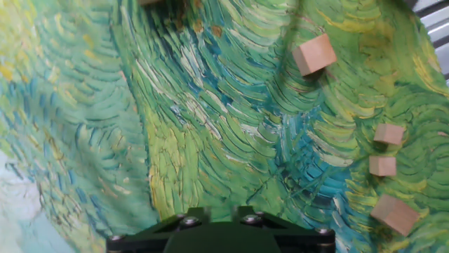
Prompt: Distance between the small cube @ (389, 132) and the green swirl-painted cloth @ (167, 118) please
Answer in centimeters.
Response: It comes to 24.0 cm.

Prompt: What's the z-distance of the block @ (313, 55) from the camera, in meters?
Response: Approximately 0.325 m.

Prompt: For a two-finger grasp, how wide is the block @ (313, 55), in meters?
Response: My estimate is 0.038 m.

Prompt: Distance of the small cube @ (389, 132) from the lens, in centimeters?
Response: Roughly 34.4 cm.

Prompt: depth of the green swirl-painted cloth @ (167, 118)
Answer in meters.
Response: The depth is 0.342 m.

